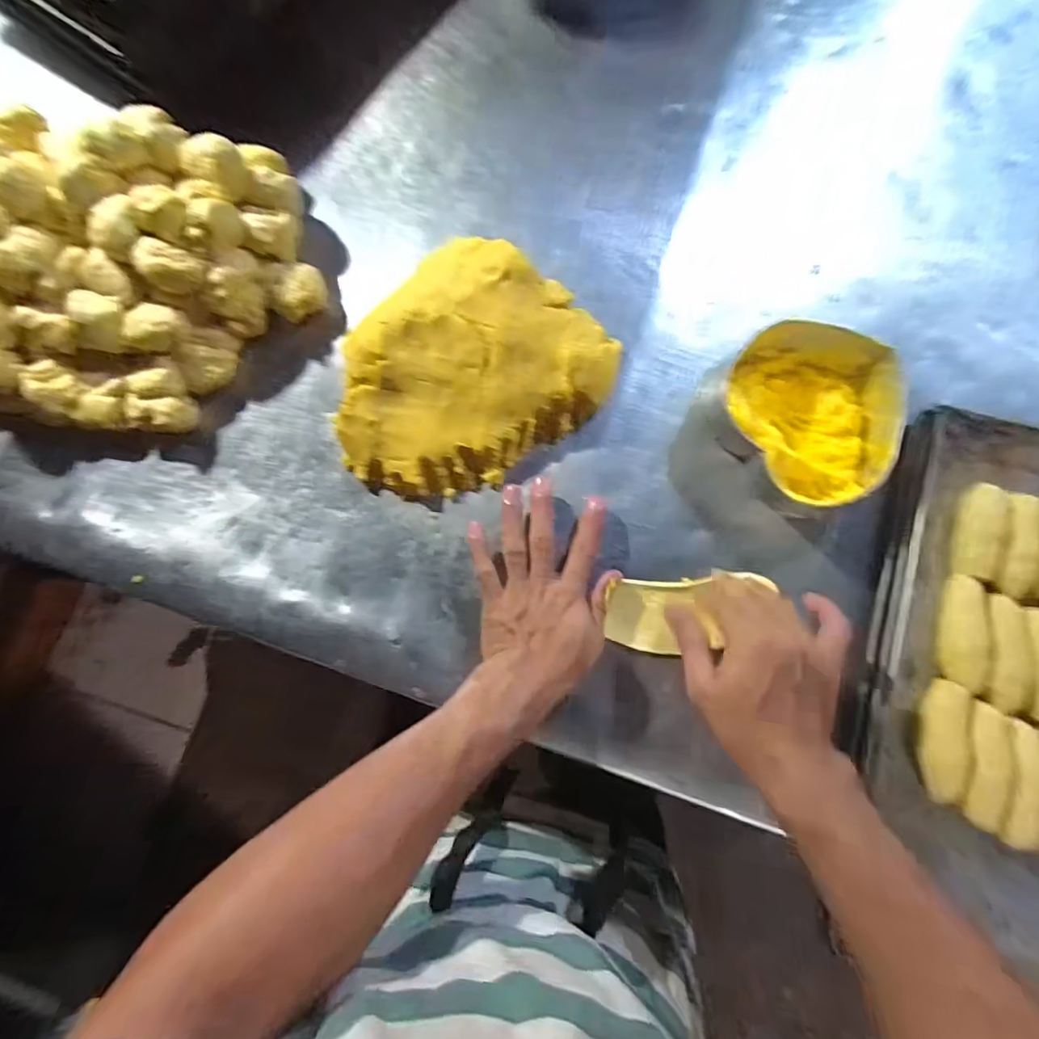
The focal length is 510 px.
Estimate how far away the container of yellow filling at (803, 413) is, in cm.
45.6
